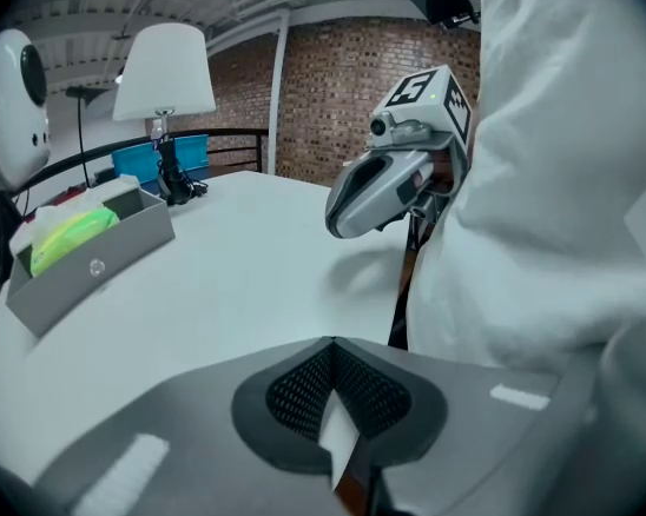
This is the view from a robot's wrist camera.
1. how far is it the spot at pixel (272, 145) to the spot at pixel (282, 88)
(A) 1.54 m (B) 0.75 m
(B)
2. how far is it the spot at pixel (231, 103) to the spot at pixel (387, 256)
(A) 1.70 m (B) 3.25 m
(B)
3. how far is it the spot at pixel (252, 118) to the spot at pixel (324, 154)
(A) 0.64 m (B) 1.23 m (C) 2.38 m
(B)
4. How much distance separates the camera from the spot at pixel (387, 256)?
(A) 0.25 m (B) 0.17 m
(A)
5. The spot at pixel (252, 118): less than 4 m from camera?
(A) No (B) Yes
(B)
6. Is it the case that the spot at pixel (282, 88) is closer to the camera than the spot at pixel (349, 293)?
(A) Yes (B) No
(B)
